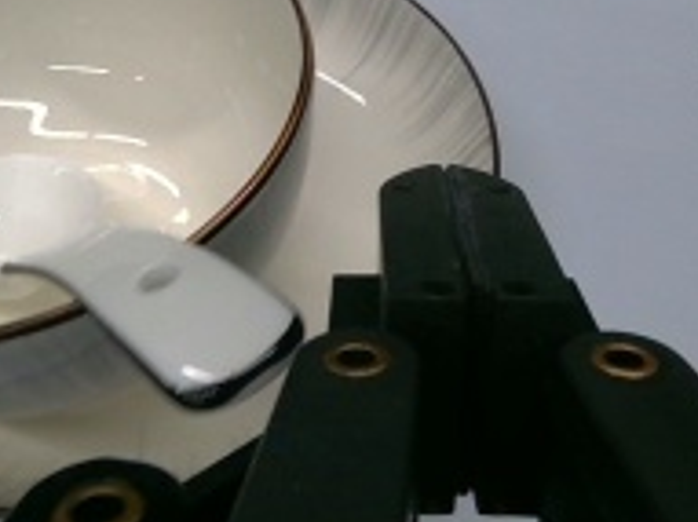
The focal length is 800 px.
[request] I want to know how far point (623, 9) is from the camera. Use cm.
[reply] About 27.6cm.
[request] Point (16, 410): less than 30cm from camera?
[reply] Yes.
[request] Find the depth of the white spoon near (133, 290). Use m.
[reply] About 0.120m.
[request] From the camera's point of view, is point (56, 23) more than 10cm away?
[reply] Yes.
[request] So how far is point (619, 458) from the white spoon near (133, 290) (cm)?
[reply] About 7.9cm.
